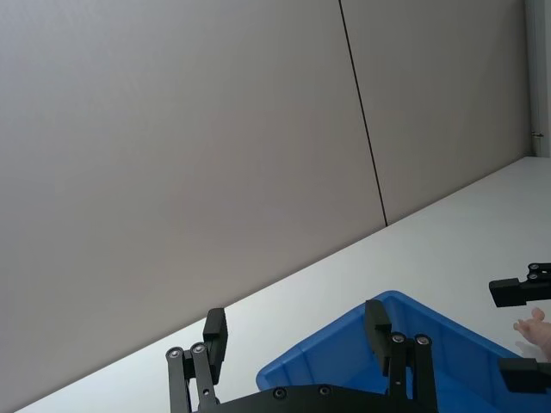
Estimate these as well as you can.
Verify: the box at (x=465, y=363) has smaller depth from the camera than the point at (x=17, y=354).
yes

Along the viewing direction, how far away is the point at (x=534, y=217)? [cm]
About 55.8 cm from the camera.

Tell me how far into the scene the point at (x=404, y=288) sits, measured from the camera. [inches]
The depth is 19.1 in.

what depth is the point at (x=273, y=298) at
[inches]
Approximately 21.9 in.

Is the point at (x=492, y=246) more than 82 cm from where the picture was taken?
no

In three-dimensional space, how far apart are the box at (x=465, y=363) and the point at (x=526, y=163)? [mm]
I get 654 mm.

